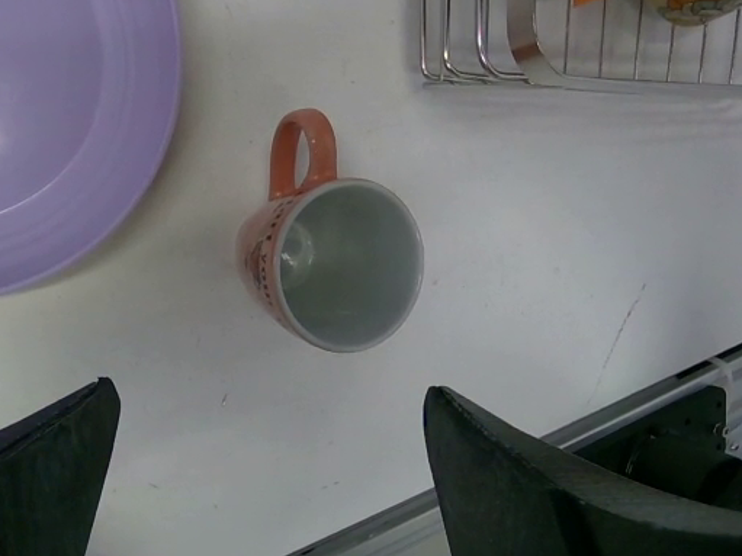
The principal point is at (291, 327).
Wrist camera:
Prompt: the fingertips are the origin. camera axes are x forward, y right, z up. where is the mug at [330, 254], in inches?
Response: (5.8, 1.0, 2.2)

